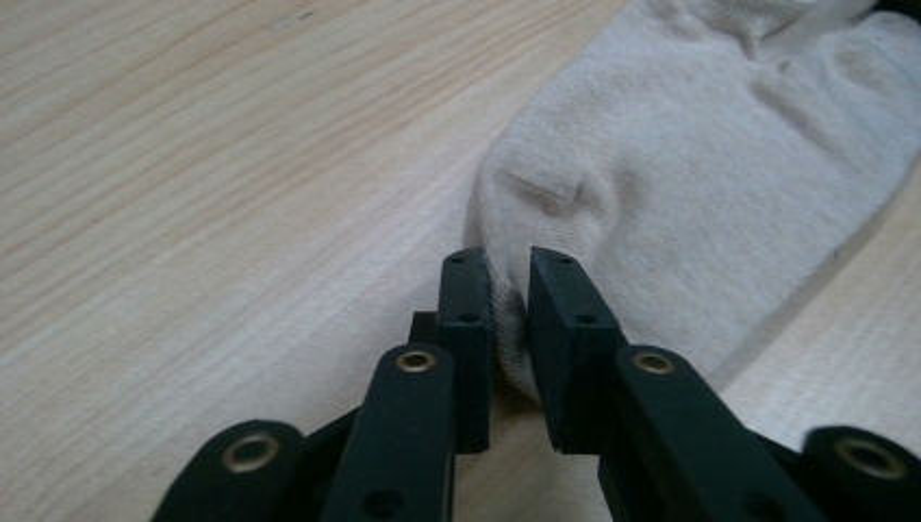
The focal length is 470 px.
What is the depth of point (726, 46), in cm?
15.2
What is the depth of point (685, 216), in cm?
11.1
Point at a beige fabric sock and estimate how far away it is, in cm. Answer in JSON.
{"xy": [709, 151], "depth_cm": 12.5}
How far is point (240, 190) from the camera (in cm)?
13.6
